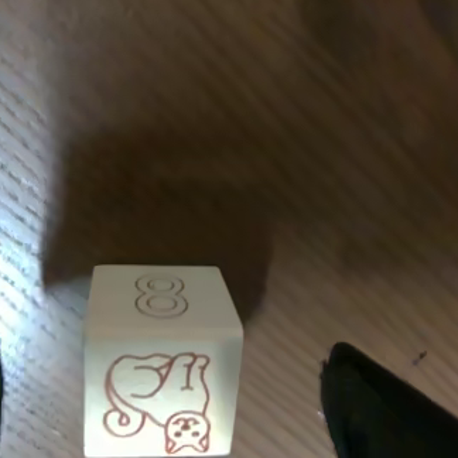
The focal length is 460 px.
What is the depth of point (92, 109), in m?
0.099
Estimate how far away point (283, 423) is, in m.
0.130
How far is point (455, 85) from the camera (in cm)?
10.3
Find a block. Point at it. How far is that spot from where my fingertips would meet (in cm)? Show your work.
Where the fingertips would meet: at (158, 366), depth ~ 9.5 cm
Block: at (164, 337), depth ~ 8.3 cm
Ahead = object depth - fingertip depth = 8.3 - 9.5 = -1.2 cm
Right of the fingertips ~ 0.1 cm
Down from the fingertips ~ -1.0 cm
Distance = sqrt(ahead**2 + right**2 + down**2) = sqrt((-1.2)**2 + 0.1**2 + (-1.0)**2) = 1.6 cm
